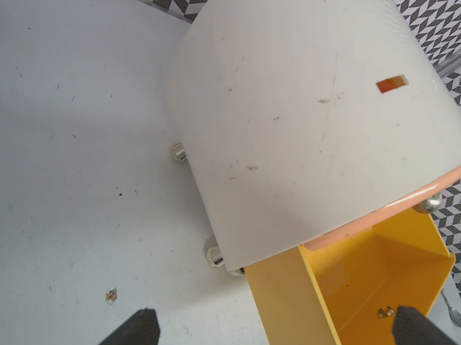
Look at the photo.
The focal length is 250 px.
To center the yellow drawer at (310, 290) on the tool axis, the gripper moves 32mm right and 45mm down.
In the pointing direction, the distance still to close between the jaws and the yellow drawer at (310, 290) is 43mm.
